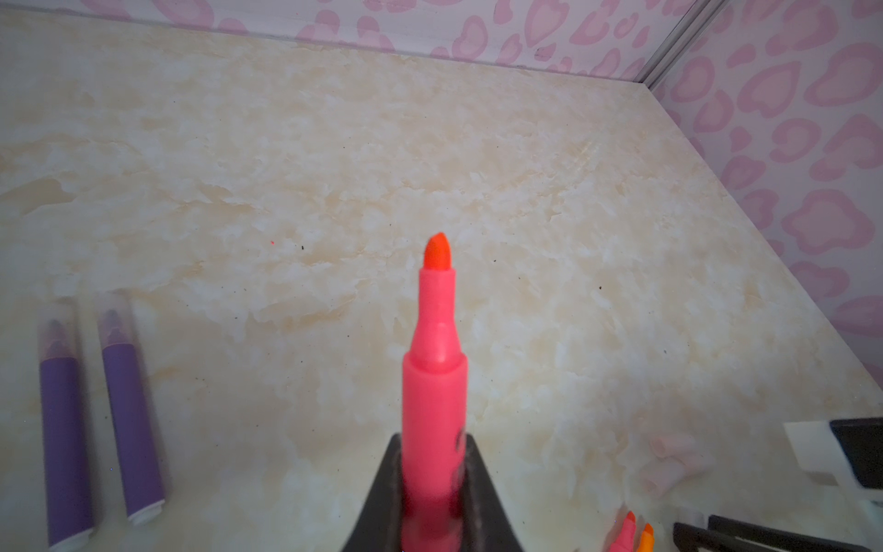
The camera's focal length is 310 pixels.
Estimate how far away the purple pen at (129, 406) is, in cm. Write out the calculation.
Physical span ≈ 14.1 cm
Opposite edges: (110, 292), (148, 520)
Apparent span = sqrt((148 - 110)^2 + (520 - 292)^2) = 231 px
Distance from the camera = focal length * physical span / apparent span = 310 * 14.1 / 231 = 18.9 cm
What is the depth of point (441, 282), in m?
0.064
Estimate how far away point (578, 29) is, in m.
0.524
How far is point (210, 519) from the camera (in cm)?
18.0
